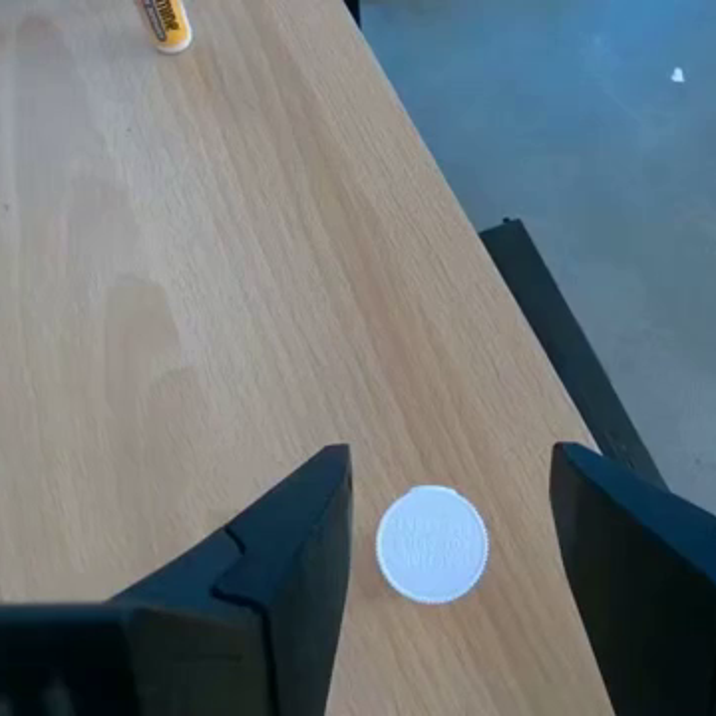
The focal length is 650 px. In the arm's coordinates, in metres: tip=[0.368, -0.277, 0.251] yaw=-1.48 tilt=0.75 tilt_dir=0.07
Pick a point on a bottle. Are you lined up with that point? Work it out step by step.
Bottle: pixel (434, 545)
Spot straight below the gripper: (442, 511)
Offset right in the image ≈ -0.002 m
Offset up in the image ≈ -0.008 m
Image right, in the arm's axes = (cos(yaw), sin(yaw)) = (cos(-1.48), sin(-1.48)) = (0.091, -0.996)
Image up, in the arm's axes = (-sin(yaw), cos(yaw)) = (0.996, 0.091)
Move = offset right * image right + offset up * image up = -0.002 * (0.091, -0.996) + (-0.008) * (0.996, 0.091) = (-0.008, 0.001) m
New position = tip + move = (0.368, -0.277) + (-0.008, 0.001) = (0.360, -0.276) m
Length of the move = sqrt((-0.008)^2 + 0.001^2) = 0.008 m
Lined up (within 0.02 m)? 0.008 < 0.02, so yes
